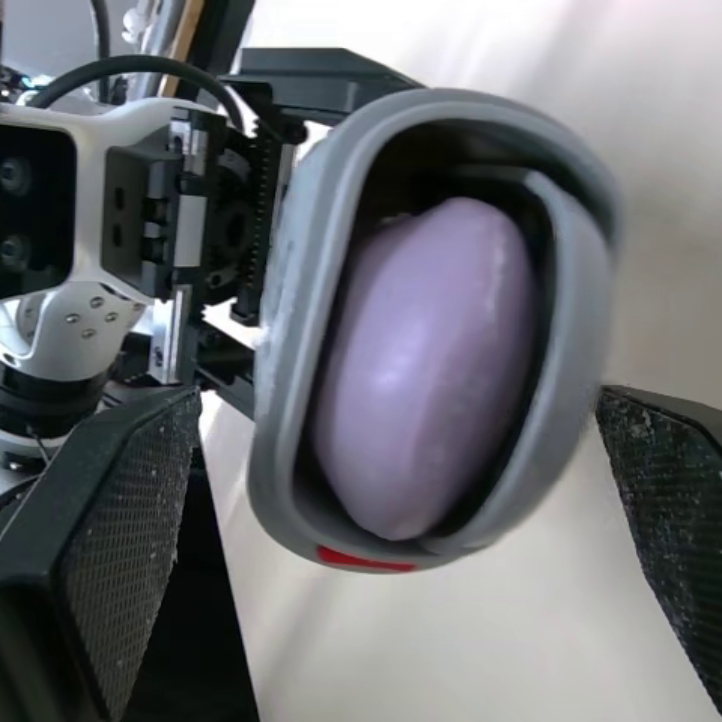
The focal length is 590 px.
[INFO] the smooth lilac oval soap bar at column 430, row 352 length (millimetres): 43
[INFO] gripper opening for the smooth lilac oval soap bar at column 430, row 352 (millimetres): 25
